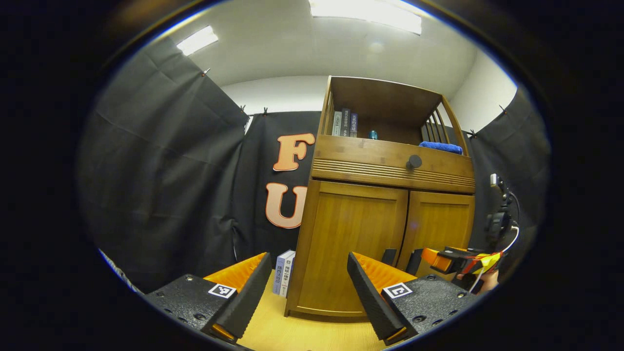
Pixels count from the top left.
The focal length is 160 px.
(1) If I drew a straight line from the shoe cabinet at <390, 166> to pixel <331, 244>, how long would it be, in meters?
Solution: 0.287 m
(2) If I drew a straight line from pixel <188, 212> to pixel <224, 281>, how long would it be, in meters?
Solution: 0.863 m
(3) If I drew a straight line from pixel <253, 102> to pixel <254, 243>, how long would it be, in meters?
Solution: 1.794 m
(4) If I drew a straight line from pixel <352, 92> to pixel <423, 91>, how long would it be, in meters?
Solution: 0.381 m
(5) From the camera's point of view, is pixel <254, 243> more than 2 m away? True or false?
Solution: False
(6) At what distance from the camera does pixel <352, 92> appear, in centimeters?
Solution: 67.4 cm
